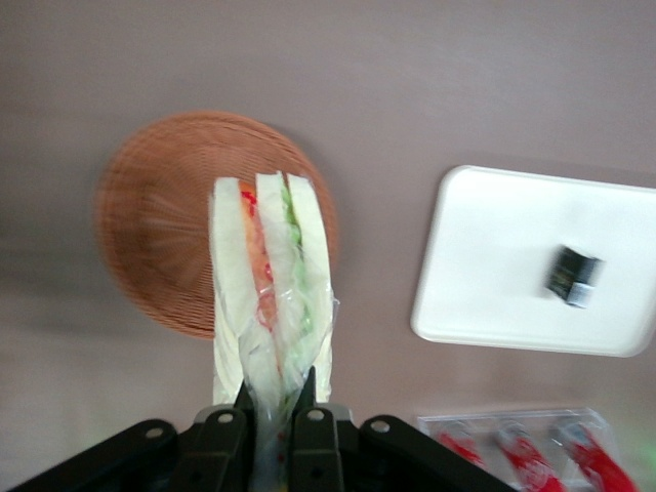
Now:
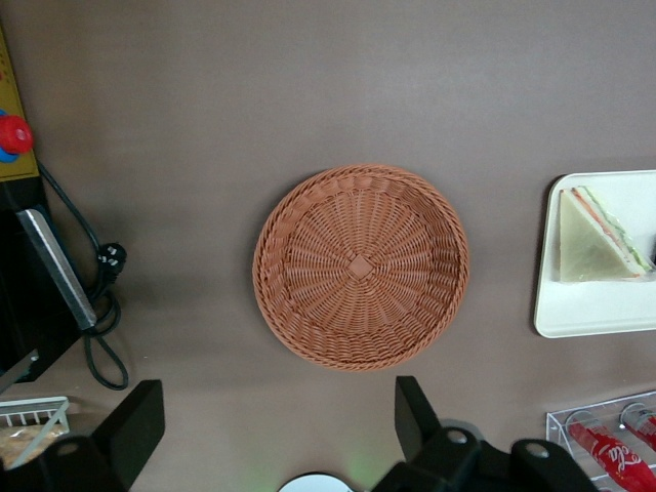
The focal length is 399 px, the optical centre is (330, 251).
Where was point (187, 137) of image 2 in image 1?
[38, 51]
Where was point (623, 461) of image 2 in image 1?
hidden
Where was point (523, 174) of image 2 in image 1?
[417, 158]
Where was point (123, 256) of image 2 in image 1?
out of view
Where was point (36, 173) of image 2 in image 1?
out of view
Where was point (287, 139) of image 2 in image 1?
[154, 74]
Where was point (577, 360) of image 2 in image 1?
[457, 368]
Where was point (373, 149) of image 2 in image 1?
[250, 101]
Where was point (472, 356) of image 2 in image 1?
[344, 345]
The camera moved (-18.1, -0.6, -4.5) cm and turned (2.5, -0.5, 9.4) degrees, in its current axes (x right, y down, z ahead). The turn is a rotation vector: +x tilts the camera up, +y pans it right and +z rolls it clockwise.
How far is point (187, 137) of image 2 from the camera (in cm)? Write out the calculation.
Match in image 1: (38, 51)
Lens distortion: small
With the camera's turn undone = (38, 51) rotated by (-2.5, 0.5, -9.4) degrees = (22, 122)
Shift in x = 22 - 187 = -165 px
Pixels from centre = 22 - 330 = -308 px
Depth = (focal length × move right - pixels from centre × move ahead) / shift = (399 × (-18.1) - (-308) × (-4.5)) / (-165) = (-7221.9 - 1386) / (-165) = -8607.9 / (-165) = 52.2 cm
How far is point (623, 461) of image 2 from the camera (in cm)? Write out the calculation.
Match in image 1: hidden, so can't triangulate
Depth ≈ 60.6 cm
